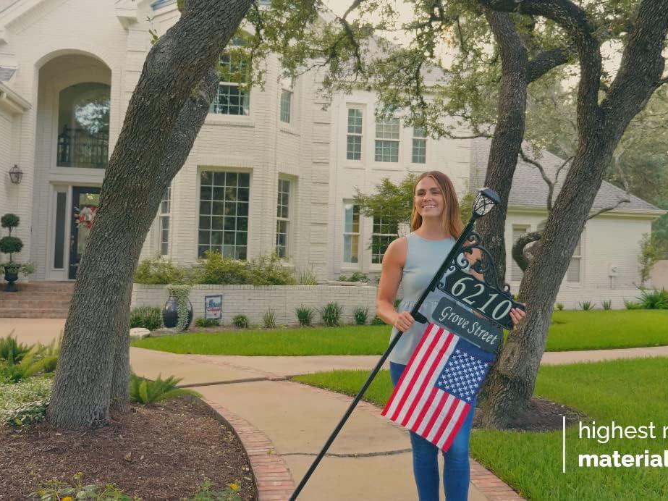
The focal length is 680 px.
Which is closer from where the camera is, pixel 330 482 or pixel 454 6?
pixel 330 482

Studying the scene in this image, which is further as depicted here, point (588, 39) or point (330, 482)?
point (588, 39)

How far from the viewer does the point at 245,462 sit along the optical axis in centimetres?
501

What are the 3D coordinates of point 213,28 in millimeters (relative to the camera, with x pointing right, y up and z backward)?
(-734, 1359, -4222)

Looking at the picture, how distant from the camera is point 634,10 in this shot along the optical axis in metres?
7.06

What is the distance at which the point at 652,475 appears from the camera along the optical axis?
462 cm

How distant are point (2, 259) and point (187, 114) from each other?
13258 mm

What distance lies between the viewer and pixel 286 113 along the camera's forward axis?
1735 cm

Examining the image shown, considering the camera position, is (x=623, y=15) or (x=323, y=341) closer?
(x=623, y=15)

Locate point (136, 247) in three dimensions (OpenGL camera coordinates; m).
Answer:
(-1.38, 0.02, -4.85)

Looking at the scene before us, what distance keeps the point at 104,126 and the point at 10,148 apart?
8.68ft

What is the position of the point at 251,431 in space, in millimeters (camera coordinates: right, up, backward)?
(-686, -1511, -5729)

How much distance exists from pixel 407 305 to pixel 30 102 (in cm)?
1600

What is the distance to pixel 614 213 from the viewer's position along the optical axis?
73.3ft

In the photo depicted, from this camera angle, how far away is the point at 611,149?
6.06 meters

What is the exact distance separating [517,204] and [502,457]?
56.9ft

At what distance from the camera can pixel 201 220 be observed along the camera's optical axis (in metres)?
16.0

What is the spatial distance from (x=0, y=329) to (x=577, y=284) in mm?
16839

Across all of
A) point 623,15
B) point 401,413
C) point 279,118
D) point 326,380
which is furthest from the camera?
point 279,118

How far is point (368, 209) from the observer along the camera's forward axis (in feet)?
60.9

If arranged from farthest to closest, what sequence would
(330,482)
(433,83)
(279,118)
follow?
(433,83), (279,118), (330,482)

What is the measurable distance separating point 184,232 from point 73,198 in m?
4.74

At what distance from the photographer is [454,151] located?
20.3m
